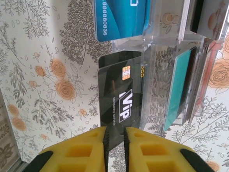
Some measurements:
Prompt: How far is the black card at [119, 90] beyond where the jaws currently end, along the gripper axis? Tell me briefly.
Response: Roughly 3.6 cm.

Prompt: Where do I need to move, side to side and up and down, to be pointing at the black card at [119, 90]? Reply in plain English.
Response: 0.3 cm to the right and 1.0 cm up in the tool frame.

